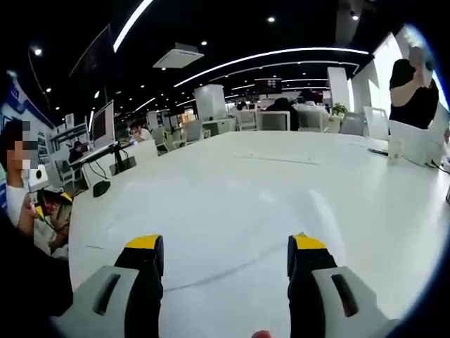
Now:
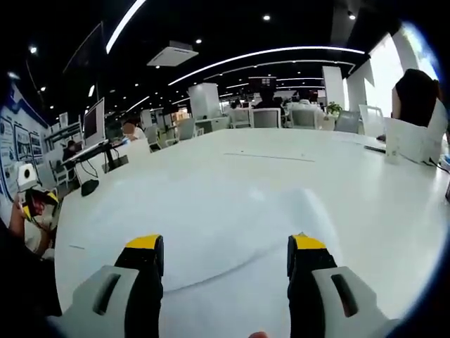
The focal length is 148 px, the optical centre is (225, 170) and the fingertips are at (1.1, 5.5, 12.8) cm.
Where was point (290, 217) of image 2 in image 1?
[297, 219]
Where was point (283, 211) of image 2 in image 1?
[291, 212]
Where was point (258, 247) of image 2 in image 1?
[262, 248]
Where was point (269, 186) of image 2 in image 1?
[277, 189]
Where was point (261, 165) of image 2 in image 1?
[269, 167]
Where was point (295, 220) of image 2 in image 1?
[302, 221]
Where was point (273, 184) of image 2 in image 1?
[281, 187]
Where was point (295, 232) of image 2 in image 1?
[297, 232]
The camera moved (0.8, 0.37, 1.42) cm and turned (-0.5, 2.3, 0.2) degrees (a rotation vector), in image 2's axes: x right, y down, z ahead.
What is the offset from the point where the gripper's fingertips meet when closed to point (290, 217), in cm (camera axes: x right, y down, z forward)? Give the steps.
In image 1: (297, 219)
Lens distortion: too large to triangulate
Depth by eye ≈ 18.0 cm
Right of the camera ≈ 8.9 cm
Down from the camera ≈ 6.4 cm
From the fingertips = (right, down, depth) - fingertips = (8.9, 6.4, 18.0) - (1.1, 5.5, 12.8) = (7.8, 0.9, 5.2) cm
Is that point where the fingertips would close? no
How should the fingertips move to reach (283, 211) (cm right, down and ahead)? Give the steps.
In image 1: (291, 212)
Lens distortion: small
Without the rotation = (291, 212) rotated by (0.5, -2.3, -0.2) degrees = (284, 210)
Shift in x = 284 - 283 = 1 px, too small to triangulate
Depth by eye ≈ 19.5 cm
Right of the camera ≈ 8.4 cm
Down from the camera ≈ 5.9 cm
From the fingertips = (right, down, depth) - fingertips = (8.4, 5.9, 19.5) - (1.1, 5.5, 12.8) = (7.3, 0.4, 6.7) cm
Is that point where the fingertips would close? no
